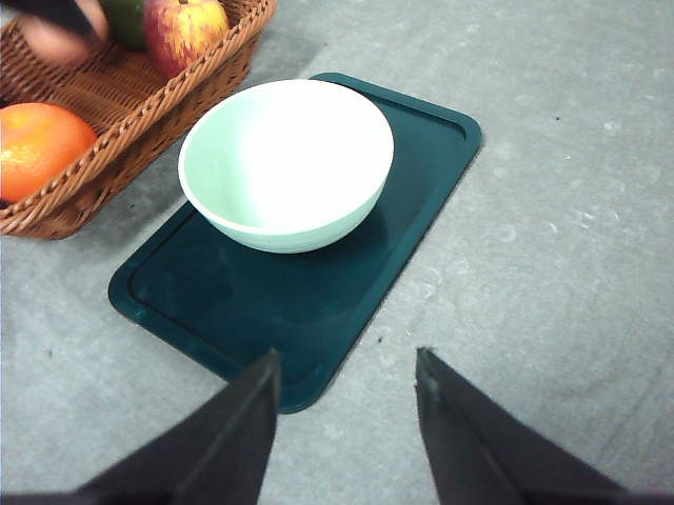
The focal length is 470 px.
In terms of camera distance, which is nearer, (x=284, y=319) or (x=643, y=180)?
(x=284, y=319)

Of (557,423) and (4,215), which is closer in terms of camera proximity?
(557,423)

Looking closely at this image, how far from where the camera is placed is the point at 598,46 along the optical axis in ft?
1.41

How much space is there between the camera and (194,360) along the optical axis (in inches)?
11.15

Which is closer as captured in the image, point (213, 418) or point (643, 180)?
point (213, 418)

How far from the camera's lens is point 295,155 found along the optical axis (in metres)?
0.34

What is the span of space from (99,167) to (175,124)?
8.8 centimetres

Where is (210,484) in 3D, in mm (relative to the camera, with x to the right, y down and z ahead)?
(-22, 37, 76)

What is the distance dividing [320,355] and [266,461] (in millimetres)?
174

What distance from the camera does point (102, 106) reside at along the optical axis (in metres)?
0.41

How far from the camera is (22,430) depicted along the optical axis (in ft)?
0.89

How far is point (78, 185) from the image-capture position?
0.982 ft

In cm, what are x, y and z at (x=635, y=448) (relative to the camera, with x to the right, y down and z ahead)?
(15.0, 10.2, 24.7)

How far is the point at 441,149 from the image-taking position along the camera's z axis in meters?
0.37

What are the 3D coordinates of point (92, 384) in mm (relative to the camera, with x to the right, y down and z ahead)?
(-151, 79, 285)

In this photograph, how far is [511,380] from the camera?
0.889 feet

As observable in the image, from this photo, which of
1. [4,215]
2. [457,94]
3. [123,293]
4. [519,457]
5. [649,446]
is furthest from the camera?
[457,94]

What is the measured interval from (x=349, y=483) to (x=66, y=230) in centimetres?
25.7

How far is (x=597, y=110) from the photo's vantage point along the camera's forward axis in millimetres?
385

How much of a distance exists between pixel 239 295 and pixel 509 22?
366mm

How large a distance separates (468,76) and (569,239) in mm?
181

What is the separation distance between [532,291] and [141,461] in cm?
27.0

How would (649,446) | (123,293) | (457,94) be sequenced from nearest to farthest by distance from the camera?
(649,446), (123,293), (457,94)
